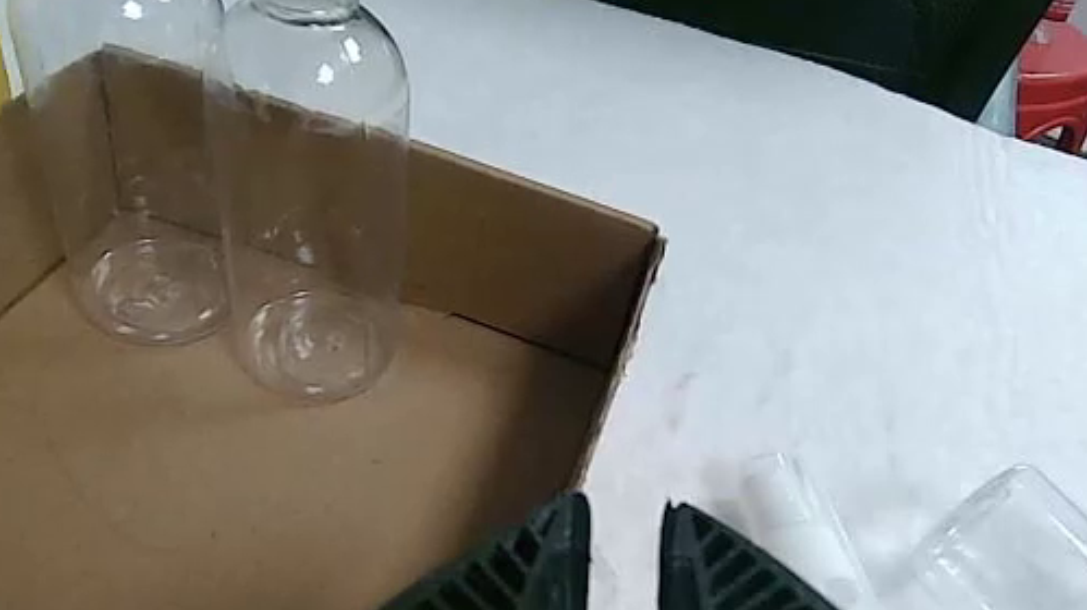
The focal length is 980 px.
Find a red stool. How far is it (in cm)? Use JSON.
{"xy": [1068, 66], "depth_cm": 140.2}
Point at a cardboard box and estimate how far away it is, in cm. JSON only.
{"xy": [157, 534], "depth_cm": 22.9}
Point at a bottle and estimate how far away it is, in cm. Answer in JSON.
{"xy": [308, 72], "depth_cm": 20.6}
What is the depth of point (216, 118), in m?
0.215
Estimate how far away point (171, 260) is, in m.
0.259
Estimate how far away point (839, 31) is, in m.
0.610
